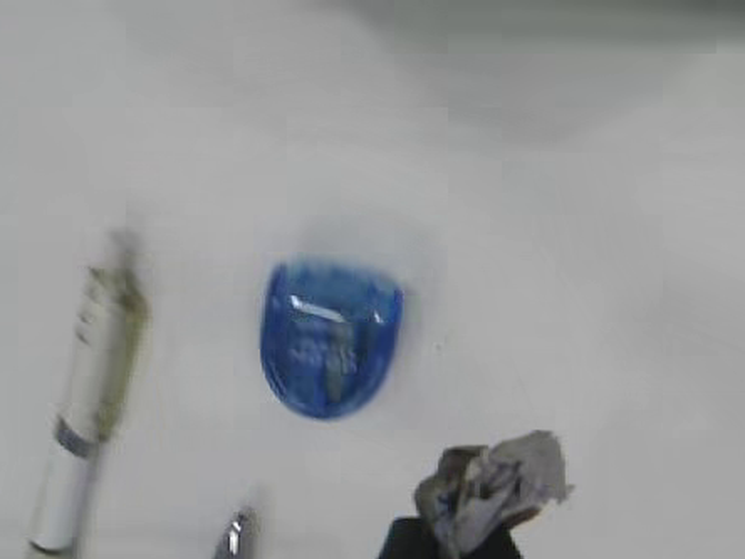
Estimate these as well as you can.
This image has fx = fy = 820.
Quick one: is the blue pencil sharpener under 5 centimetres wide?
yes
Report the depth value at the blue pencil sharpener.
about 21.9 centimetres
